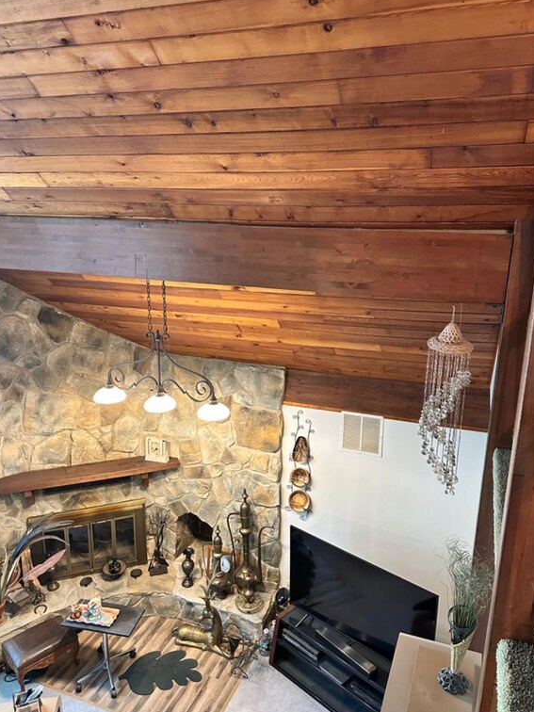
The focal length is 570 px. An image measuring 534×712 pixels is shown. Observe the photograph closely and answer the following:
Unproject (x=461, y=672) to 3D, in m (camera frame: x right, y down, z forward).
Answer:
(1.01, 1.65, 2.97)

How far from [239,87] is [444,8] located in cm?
72

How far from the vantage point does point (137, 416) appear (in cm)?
523

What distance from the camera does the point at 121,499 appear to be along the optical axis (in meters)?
5.28

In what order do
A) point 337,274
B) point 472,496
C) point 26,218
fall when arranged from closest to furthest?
point 337,274, point 26,218, point 472,496

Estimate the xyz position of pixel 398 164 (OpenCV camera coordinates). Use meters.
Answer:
(0.49, -0.71, 2.14)

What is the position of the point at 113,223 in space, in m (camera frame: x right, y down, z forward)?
(-0.82, -0.71, 3.06)

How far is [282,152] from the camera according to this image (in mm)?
2237

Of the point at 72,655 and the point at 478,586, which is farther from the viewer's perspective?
the point at 72,655

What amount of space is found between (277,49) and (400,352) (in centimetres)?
226

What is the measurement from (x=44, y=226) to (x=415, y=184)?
2.13 m

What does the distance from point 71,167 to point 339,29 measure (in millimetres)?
1541

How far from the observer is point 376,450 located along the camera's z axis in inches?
172

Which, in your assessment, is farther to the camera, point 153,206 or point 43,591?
point 43,591

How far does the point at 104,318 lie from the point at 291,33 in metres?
3.34

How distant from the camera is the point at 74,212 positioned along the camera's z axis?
3138 mm

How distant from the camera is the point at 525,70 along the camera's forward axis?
64.7 inches

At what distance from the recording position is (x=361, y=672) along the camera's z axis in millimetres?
4056

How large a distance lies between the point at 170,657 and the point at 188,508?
4.04 feet

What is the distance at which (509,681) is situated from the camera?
4.66 feet

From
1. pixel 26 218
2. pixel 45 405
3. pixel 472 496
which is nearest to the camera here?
pixel 26 218

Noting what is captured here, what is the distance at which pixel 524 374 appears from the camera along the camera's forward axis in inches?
58.9

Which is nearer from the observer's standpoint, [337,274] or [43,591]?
[337,274]
